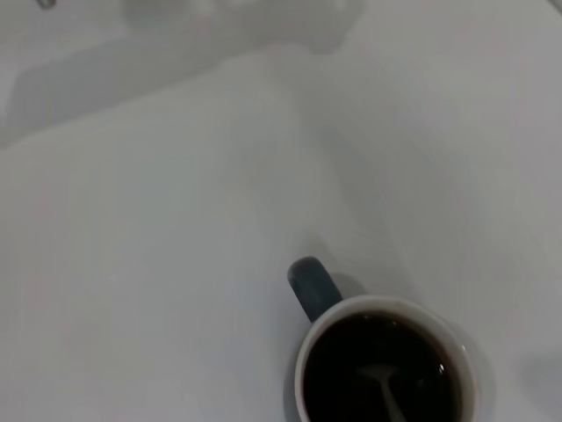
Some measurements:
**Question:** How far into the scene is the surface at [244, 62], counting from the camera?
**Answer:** About 40.5 cm

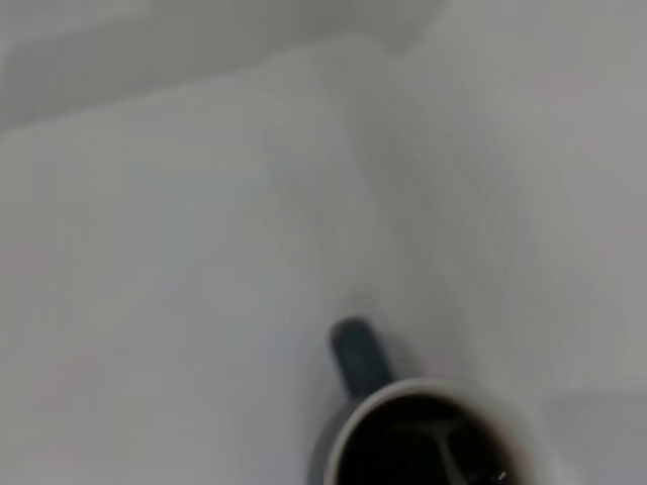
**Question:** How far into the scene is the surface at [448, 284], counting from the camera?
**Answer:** About 33.4 cm

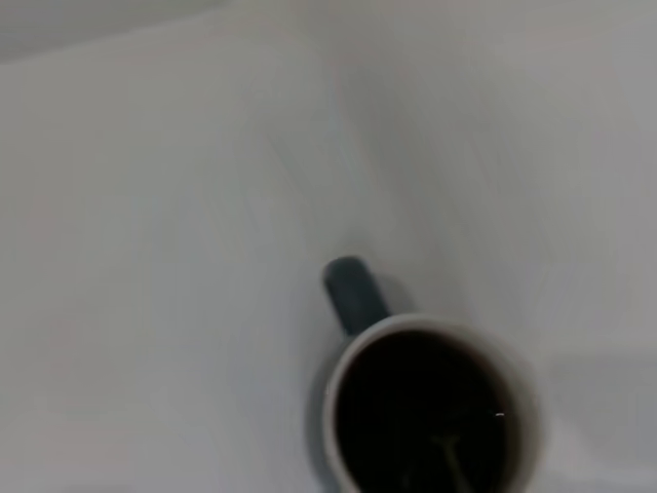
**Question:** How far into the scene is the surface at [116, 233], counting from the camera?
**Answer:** About 32.2 cm

